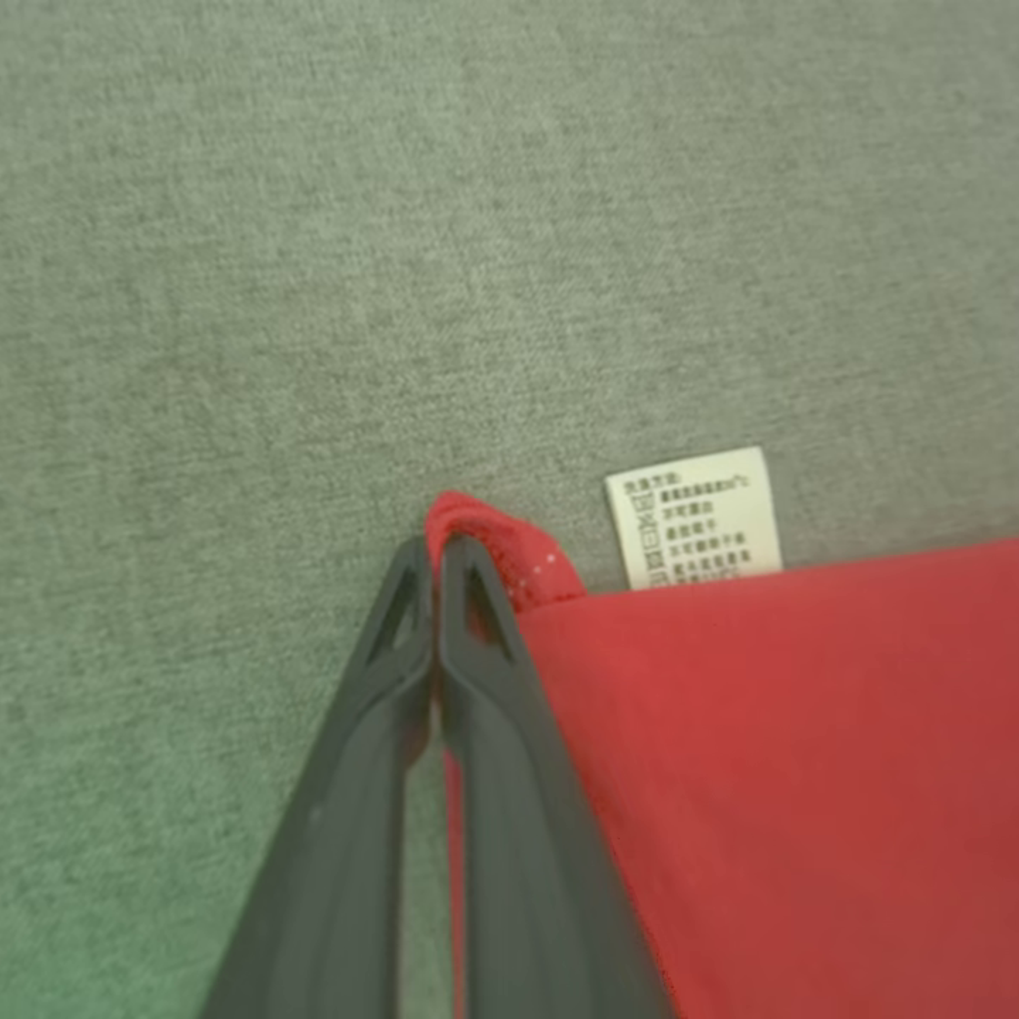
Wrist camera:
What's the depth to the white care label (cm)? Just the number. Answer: 11
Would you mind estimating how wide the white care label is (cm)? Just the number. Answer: 2
